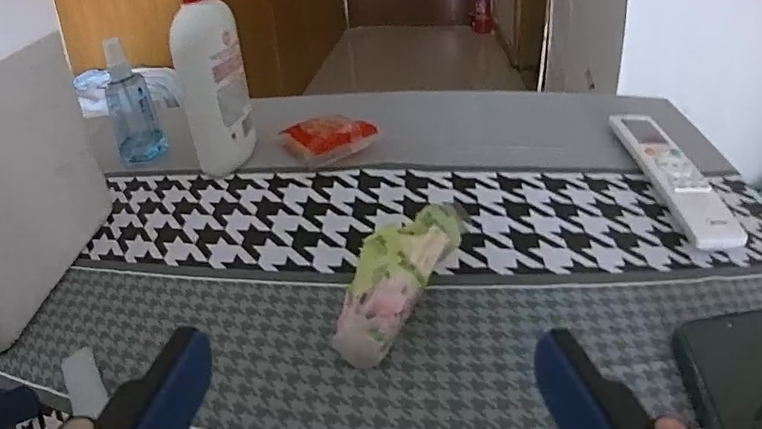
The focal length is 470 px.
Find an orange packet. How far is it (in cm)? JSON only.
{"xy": [330, 137], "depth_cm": 37.4}
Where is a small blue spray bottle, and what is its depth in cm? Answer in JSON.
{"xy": [132, 122], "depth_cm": 39.8}
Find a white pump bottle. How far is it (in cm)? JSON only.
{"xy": [212, 84], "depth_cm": 34.2}
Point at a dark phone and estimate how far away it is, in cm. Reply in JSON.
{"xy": [746, 382], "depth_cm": 16.5}
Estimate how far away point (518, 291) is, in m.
0.26
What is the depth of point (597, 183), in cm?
33.7
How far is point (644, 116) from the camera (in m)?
0.43
